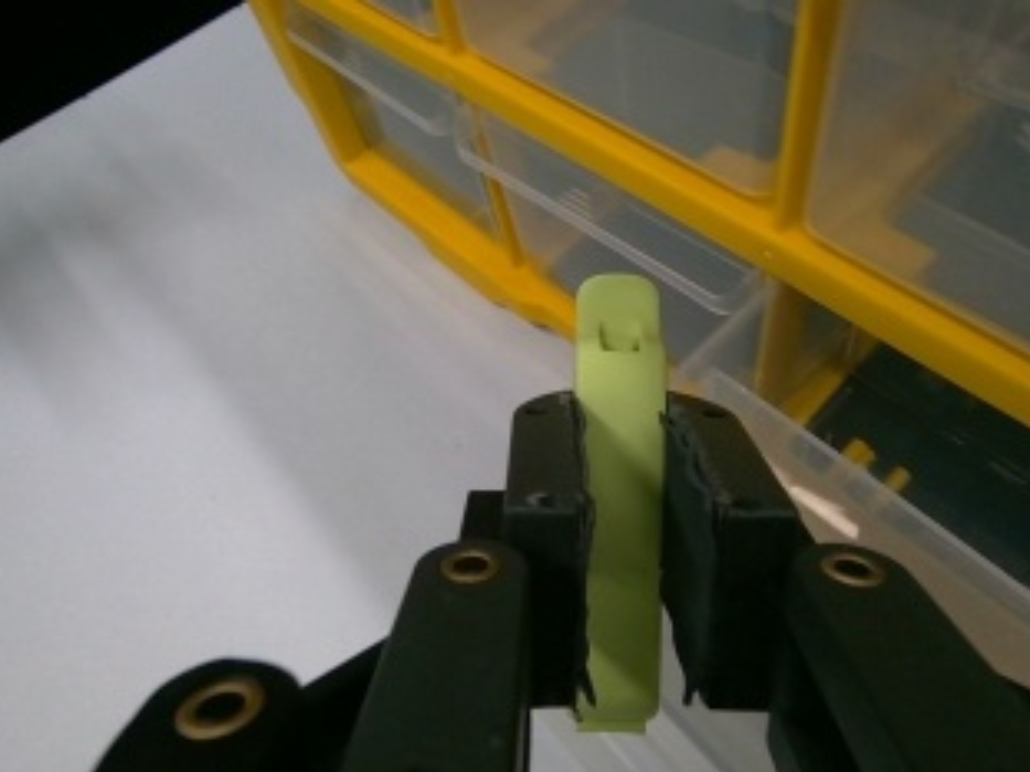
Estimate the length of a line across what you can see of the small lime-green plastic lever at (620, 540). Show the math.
Actual span ≈ 5.5 cm
Edges: (620, 276), (620, 730)
Span in the image = 730 - 276 = 454 px
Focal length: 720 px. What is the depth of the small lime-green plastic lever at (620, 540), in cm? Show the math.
Depth = focal length * actual span / span in the image = 720 * 5.5 / 454 = 8.7 cm
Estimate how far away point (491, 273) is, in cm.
30.3
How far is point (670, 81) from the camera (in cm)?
16.2
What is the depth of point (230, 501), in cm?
29.3
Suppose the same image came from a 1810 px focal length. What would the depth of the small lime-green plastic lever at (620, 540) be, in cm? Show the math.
Depth = focal length * actual span / span in the image = 1810 * 5.5 / 454 = 21.9 cm
